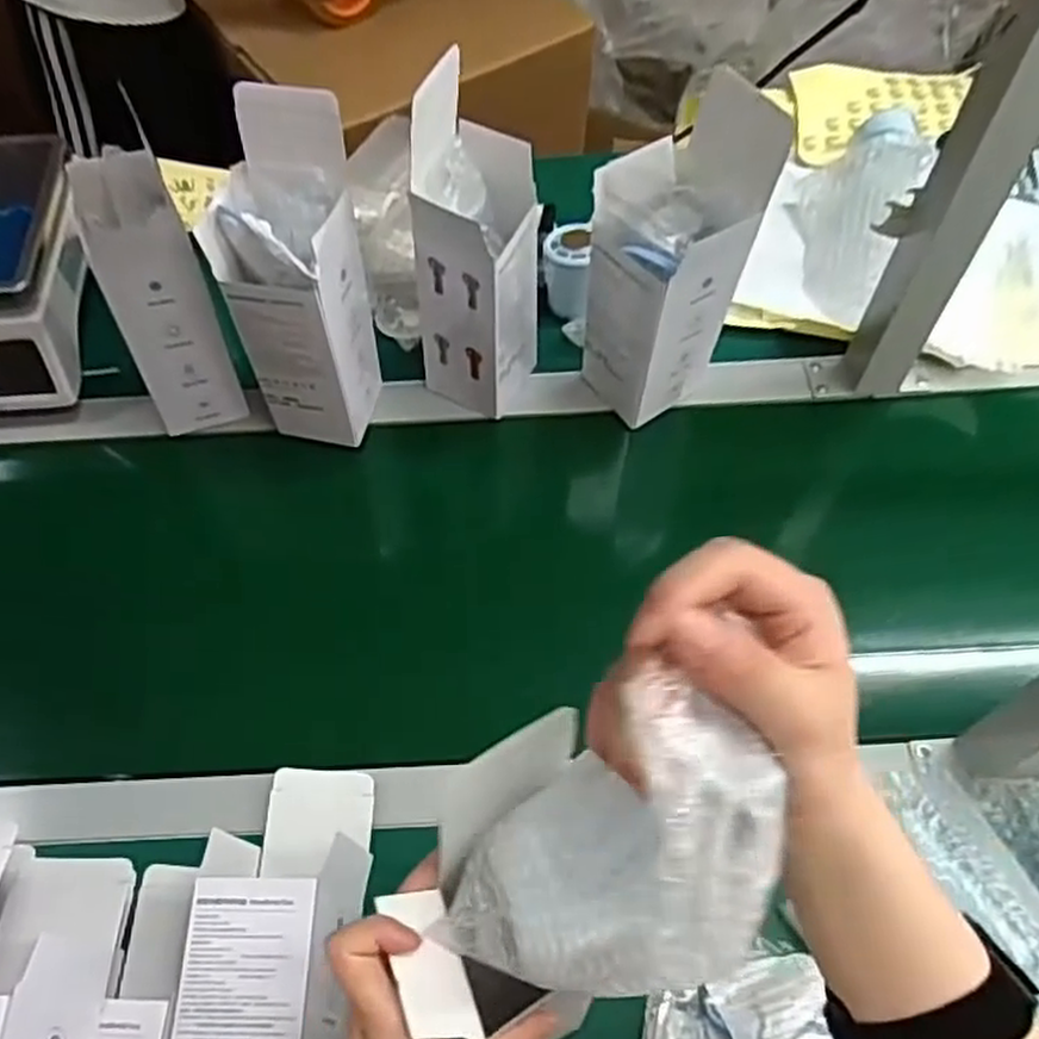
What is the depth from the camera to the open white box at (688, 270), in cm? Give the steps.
Edges: (731, 68), (602, 402)
Actual size parallel to the image plane ≈ 25.7 cm
Size in the image = √((731 − 602)² + (402 − 68)²) = 358 px
Focal length ≈ 850 px
Depth = focal length × actual size ÷ size in the image = 850 × 25.7 ÷ 358 = 61.0 cm
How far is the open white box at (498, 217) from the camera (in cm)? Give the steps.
Edges: (455, 46), (455, 403)
Actual size parallel to the image plane ≈ 26.5 cm
Size in the image = 403 − 46 = 357 px
Depth = focal length × actual size ÷ size in the image = 850 × 26.5 ÷ 357 = 63.1 cm
